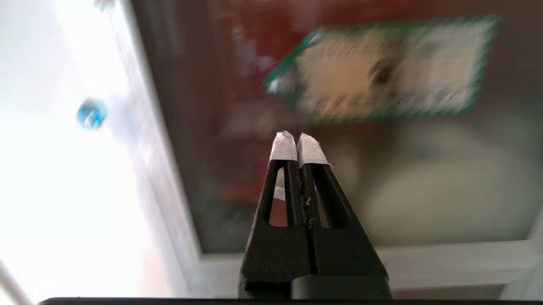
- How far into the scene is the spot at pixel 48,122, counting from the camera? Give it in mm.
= 608
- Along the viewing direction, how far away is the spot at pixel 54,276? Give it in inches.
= 33.4
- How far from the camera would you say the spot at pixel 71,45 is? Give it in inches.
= 20.9
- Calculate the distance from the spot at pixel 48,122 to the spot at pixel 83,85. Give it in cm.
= 13.7
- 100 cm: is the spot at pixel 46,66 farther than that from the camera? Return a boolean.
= false
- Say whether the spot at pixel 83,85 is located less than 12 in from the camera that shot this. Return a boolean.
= false
